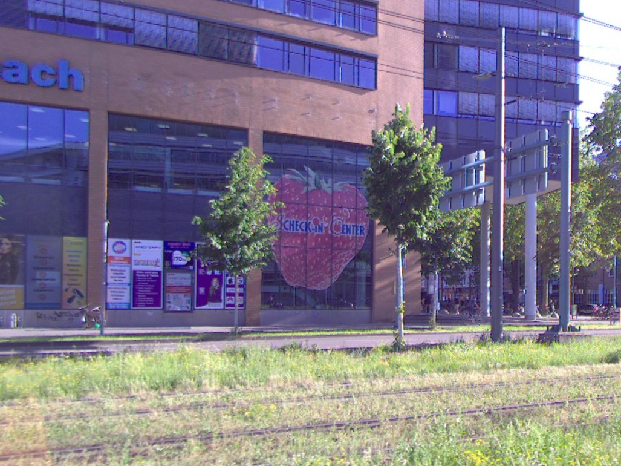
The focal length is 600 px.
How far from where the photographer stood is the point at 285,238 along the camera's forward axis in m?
34.8

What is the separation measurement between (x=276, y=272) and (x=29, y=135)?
15.0 meters

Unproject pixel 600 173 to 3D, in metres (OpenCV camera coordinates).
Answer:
(24.30, -5.02, 47.26)

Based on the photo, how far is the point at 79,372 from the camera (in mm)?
10885

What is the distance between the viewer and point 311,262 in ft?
116

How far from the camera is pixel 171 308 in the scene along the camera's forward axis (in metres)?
32.9

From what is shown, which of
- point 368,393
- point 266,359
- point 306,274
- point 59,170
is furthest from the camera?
point 306,274

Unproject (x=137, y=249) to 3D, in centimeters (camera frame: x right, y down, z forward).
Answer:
(-861, 86, 3276)

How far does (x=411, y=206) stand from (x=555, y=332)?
672 centimetres

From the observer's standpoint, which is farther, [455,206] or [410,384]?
[455,206]

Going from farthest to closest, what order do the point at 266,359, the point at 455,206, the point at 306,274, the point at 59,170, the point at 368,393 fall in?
the point at 306,274, the point at 59,170, the point at 455,206, the point at 266,359, the point at 368,393

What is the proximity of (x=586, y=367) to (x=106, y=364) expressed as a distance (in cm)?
1012

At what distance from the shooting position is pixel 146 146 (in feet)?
117

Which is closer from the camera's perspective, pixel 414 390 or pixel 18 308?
pixel 414 390

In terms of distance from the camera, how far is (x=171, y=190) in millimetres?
33431

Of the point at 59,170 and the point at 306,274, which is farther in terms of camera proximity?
the point at 306,274

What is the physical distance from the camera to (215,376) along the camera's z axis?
11343 mm

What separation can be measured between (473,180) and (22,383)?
17862 mm

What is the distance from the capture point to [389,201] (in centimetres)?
1650

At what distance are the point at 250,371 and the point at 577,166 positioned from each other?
156ft

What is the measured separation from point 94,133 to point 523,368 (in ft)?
86.2

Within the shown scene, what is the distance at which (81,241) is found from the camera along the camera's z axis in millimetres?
32214

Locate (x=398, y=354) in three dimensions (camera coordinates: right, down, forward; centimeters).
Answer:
(205, 272, 1369)
